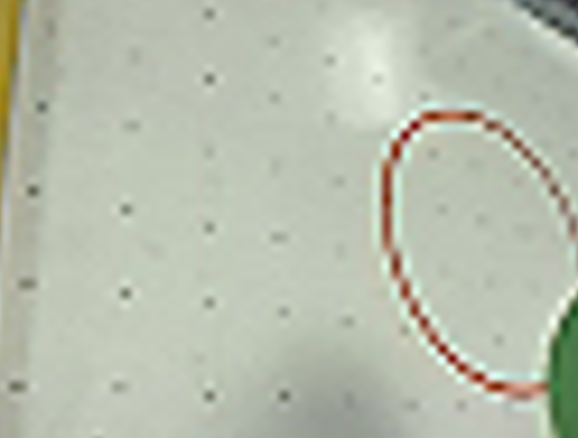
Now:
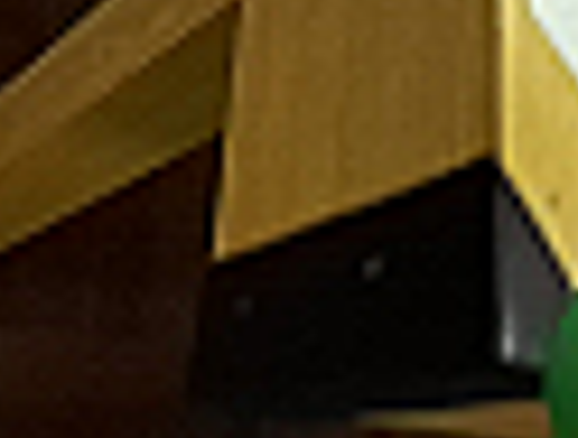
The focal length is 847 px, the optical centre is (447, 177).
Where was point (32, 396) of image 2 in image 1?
out of view
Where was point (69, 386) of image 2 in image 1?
out of view
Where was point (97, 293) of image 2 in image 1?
out of view
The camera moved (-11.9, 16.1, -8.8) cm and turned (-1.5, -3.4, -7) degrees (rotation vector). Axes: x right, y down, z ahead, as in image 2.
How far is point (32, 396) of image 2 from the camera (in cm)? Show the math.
In image 1: out of view, so can't triangulate
Depth by eye ~ 86.4 cm
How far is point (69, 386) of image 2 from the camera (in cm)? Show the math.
In image 1: out of view, so can't triangulate
Depth by eye ~ 88.9 cm
